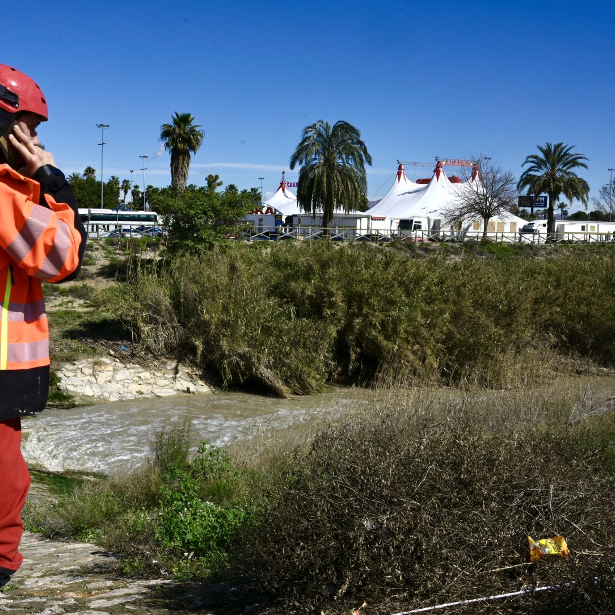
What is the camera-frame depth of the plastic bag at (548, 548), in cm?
376.0
